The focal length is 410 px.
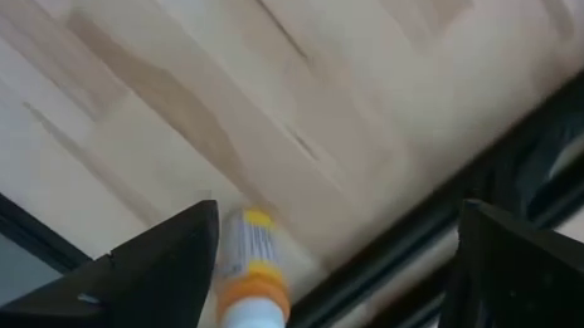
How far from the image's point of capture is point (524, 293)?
7.9cm

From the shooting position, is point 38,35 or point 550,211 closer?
point 38,35

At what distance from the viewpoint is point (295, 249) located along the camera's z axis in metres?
0.27

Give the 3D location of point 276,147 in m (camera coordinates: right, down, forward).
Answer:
(-0.009, -0.010, 0.245)

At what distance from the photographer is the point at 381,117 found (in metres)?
0.24

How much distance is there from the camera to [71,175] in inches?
9.32

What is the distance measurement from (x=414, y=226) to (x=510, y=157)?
0.08 meters

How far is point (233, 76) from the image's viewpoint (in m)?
0.23

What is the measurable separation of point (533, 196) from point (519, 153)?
0.04m

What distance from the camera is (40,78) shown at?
0.22 m

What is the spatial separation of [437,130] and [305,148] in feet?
0.28

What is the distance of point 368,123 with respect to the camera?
0.806ft

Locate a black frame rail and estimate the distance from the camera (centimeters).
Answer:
[423,223], 26.7 centimeters

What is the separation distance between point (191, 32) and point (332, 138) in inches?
3.91

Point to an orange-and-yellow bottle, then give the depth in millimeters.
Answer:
(249,293), 197 millimeters

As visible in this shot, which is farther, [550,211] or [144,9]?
[550,211]

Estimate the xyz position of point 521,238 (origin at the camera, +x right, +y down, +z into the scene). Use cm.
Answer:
(4.5, 1.5, 7.9)

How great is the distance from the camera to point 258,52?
0.22 metres
